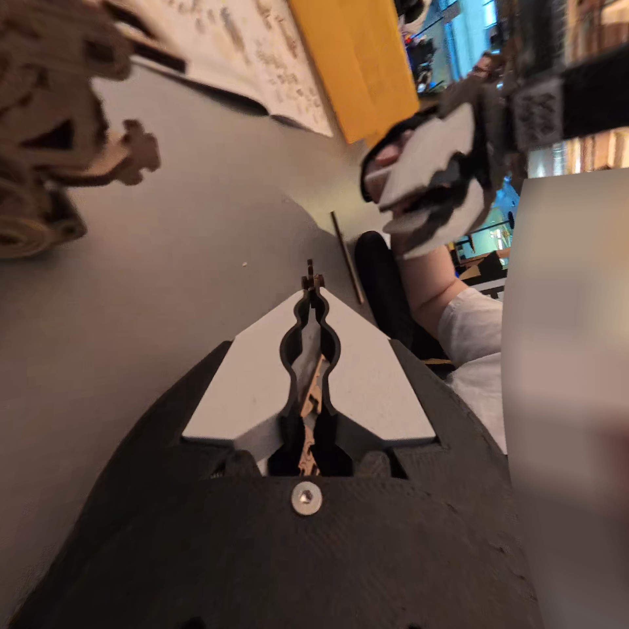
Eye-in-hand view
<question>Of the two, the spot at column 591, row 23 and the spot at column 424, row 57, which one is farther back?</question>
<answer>the spot at column 591, row 23</answer>
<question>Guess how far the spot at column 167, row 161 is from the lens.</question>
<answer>12.3 cm</answer>
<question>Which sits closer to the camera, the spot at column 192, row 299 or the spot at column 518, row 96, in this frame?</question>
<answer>the spot at column 192, row 299</answer>
